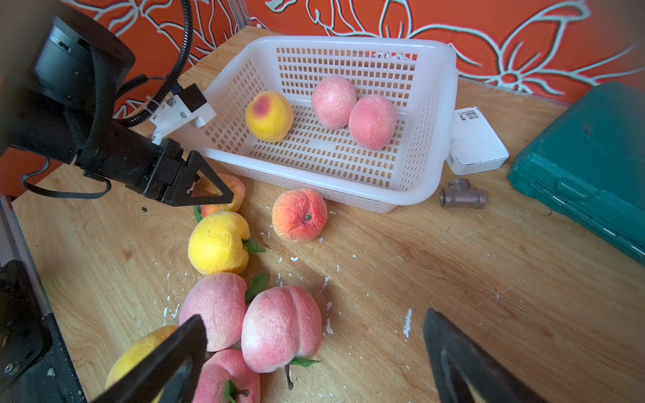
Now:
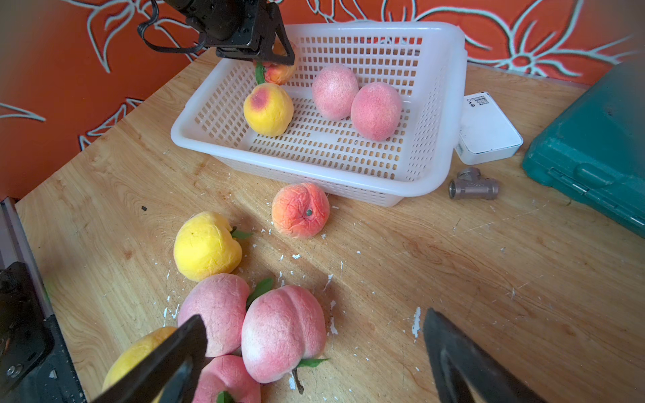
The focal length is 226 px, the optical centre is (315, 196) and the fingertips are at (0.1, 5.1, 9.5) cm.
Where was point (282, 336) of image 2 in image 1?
[280, 331]
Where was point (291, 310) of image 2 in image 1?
[291, 309]
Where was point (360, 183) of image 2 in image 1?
[357, 191]
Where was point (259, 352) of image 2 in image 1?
[257, 342]
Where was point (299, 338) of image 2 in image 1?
[295, 336]
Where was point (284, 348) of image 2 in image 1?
[280, 343]
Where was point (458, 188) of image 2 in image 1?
[448, 197]
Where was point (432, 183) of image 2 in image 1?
[424, 193]
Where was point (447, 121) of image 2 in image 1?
[439, 134]
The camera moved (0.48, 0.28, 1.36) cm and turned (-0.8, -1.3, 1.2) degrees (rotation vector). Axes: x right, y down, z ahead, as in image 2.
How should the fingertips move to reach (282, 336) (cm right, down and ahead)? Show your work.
In image 1: (280, 331)
Lens distortion: small
With the camera's turn undone = (280, 331) rotated by (0.8, 1.3, -1.2) degrees = (288, 327)
Disparity in y = 327 - 336 = -9 px, too small to triangulate
Estimated depth ~ 19.1 cm
Right of the camera ~ -2.8 cm
Down from the camera ~ 11.0 cm
Offset = (right, down, depth) - fingertips = (-2.8, 11.0, 19.1) - (0.1, 5.1, 9.5) = (-2.9, 5.9, 9.6) cm
Would closing now pinch that exact spot? no
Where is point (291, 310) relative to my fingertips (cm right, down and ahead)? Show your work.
In image 1: (291, 309)
Lens distortion: small
With the camera's turn undone = (291, 309) rotated by (0.8, 1.3, -1.2) degrees = (299, 305)
Disparity in x = 299 - 291 = 8 px, too small to triangulate
Estimated depth ~ 20.5 cm
Right of the camera ~ -2.2 cm
Down from the camera ~ 9.7 cm
Offset = (right, down, depth) - fingertips = (-2.2, 9.7, 20.5) - (0.1, 5.1, 9.5) = (-2.3, 4.6, 11.0) cm
Would closing now pinch that exact spot? no
